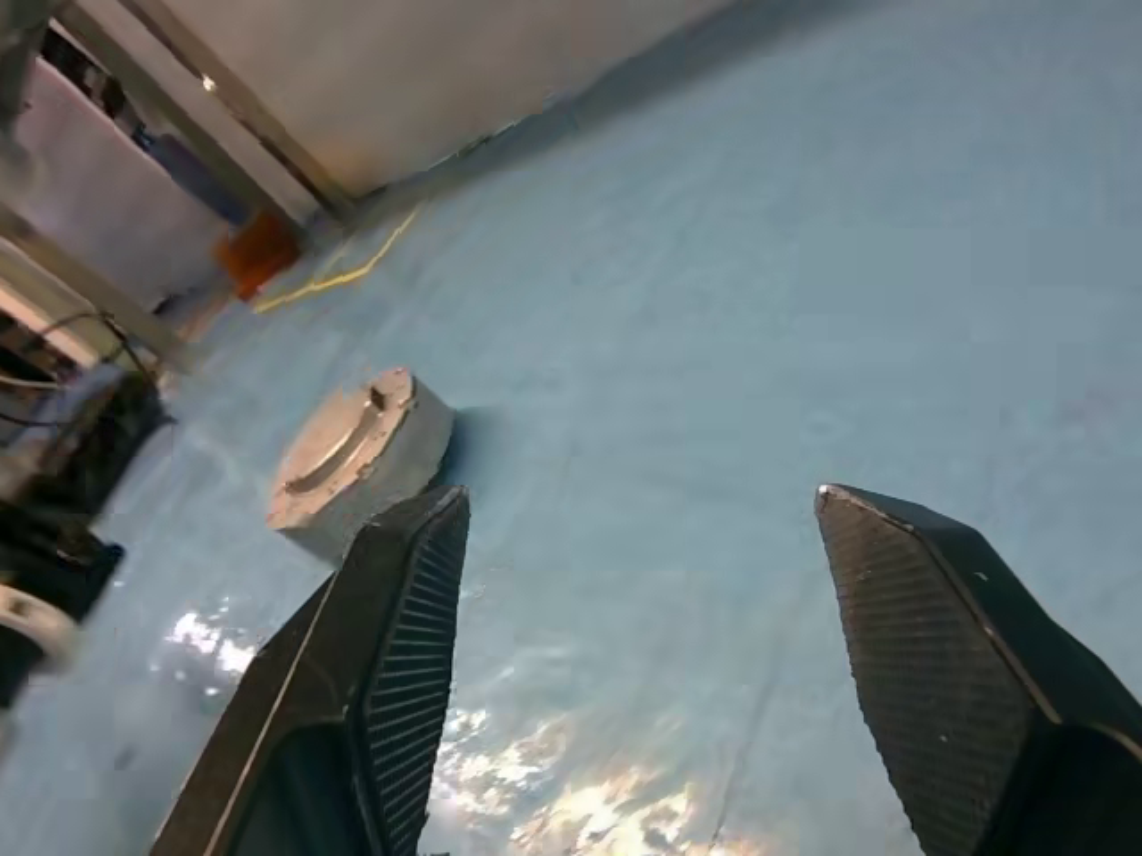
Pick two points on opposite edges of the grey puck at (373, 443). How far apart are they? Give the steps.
Real size ≈ 9.5 cm
Edge pixels: (283, 534), (429, 389)
Size in pixels = √((429 - 283)² + (534 - 389)²) = 206 px
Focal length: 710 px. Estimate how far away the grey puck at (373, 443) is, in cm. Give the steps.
Depth = focal length × real size / size in pixels = 710 × 9.5 / 206 = 32.7 cm
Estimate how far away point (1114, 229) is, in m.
0.200
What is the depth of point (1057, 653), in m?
0.064
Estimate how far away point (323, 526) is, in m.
0.318
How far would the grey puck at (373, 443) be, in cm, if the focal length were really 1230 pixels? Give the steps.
Depth = focal length × real size / size in pixels = 1230 × 9.5 / 206 = 56.7 cm
